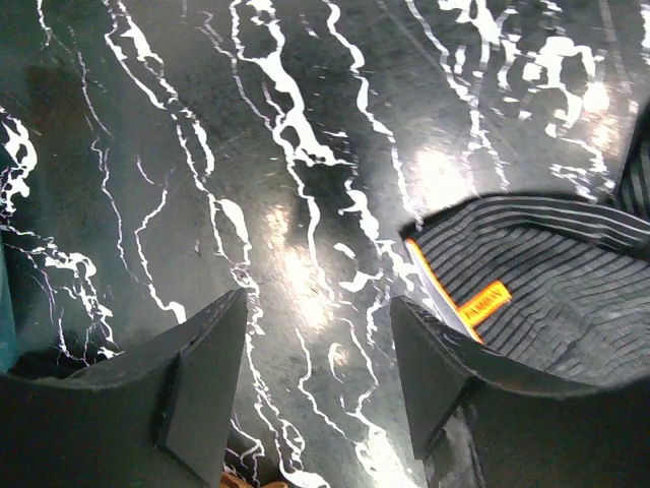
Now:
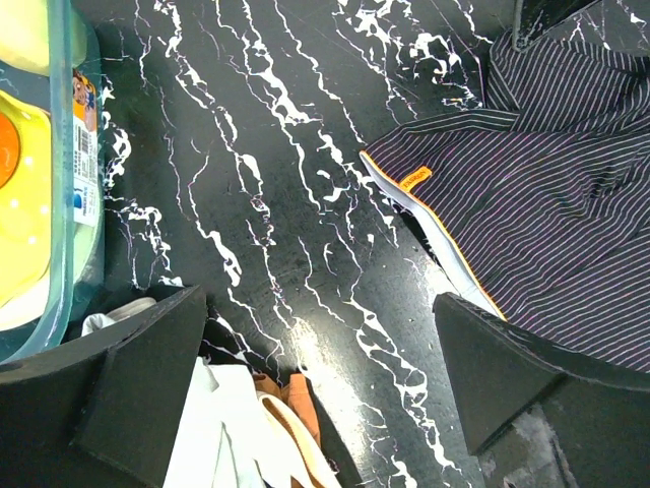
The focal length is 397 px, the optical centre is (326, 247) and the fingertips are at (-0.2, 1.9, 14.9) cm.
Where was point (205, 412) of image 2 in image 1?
out of view
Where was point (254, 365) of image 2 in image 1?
[226, 461]
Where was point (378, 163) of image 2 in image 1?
[432, 265]
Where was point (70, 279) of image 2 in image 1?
out of view
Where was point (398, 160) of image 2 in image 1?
[463, 263]
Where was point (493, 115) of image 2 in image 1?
[622, 221]
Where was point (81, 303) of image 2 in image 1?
out of view
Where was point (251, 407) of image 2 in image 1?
out of view
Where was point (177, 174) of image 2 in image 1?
[116, 211]
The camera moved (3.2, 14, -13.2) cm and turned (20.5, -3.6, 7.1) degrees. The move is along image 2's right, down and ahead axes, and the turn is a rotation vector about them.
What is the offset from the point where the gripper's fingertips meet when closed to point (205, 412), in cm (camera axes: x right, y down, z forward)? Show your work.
In image 1: out of view, so can't triangulate
Estimated depth ≈ 28.8 cm
Right of the camera = (x − centre x) × depth ÷ focal length = (205 − 326) × 28.8 ÷ 397 = -8.8 cm
Down from the camera = (y − centre y) × depth ÷ focal length = (412 − 247) × 28.8 ÷ 397 = 12.0 cm
From the fingertips = (right, down, depth) − fingertips = (-8.8, 12.0, 28.8) − (-0.2, 1.9, 14.9) = (-8.6, 10.1, 13.9) cm
Would the fingertips close on that exact spot? no
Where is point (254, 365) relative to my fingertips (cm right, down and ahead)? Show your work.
In image 1: (226, 461)
Lens distortion: small
With the camera's turn undone = (226, 461) rotated by (-20.5, 3.6, -7.1) degrees = (270, 710)
Shift in y = 710 − 365 = 345 px
Pixels from centre = 710 − 247 = 463 px
Depth = (focal length × move down − pixels from centre × move ahead) ÷ shift = (397 × 14 − 463 × (-13.2)) ÷ 345 = (5558 − (-6111.6)) ÷ 345 = 11669.6 ÷ 345 = 33.8 cm
Right of the camera = (x − centre x) × depth ÷ focal length = (254 − 326) × 33.8 ÷ 397 = -6.1 cm
Down from the camera = (y − centre y) × depth ÷ focal length = (365 − 247) × 33.8 ÷ 397 = 10.0 cm
From the fingertips = (right, down, depth) − fingertips = (-6.1, 10.0, 33.8) − (-0.2, 1.9, 14.9) = (-5.9, 8.1, 18.9) cm
Would the fingertips close on that exact spot? no
